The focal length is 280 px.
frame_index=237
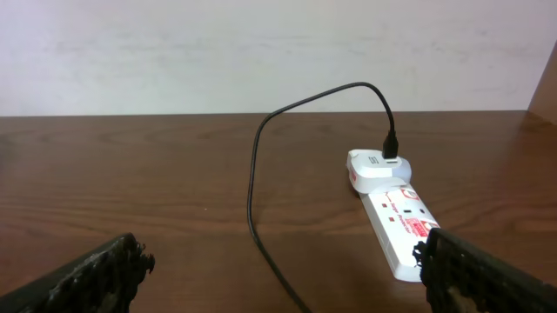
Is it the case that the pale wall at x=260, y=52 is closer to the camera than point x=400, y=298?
no
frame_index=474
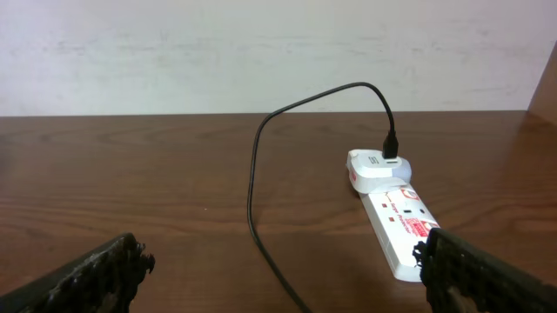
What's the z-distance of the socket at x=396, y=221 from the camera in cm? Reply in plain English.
It's roughly 29.9 cm from the lens.
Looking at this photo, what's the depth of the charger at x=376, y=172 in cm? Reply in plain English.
Roughly 33.7 cm.
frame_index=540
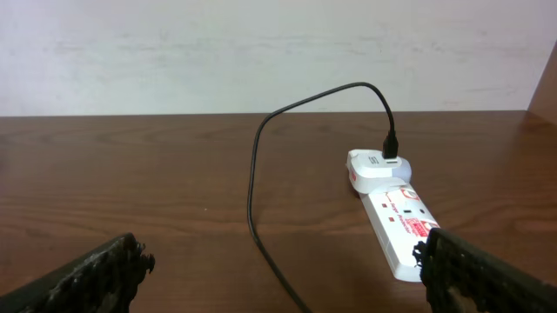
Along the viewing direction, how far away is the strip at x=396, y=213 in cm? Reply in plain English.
Its depth is about 30.9 cm.
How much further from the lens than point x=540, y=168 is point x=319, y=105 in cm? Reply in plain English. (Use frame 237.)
About 18.2 cm further away.
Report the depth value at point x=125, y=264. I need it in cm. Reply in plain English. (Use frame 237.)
Around 8.7 cm.
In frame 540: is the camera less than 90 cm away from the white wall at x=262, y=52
yes
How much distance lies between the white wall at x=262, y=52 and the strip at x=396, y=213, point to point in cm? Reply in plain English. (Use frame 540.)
That's roughly 39.6 cm.
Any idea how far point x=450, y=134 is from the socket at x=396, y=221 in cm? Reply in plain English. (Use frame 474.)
My estimate is 33.1 cm.
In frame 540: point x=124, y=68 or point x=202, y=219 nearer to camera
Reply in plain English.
Point x=202, y=219, by the look of it.
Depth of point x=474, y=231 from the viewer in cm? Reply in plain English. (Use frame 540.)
Approximately 32.1 cm.
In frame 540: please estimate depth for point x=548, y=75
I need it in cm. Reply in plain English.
Somewhere near 57.6 cm.
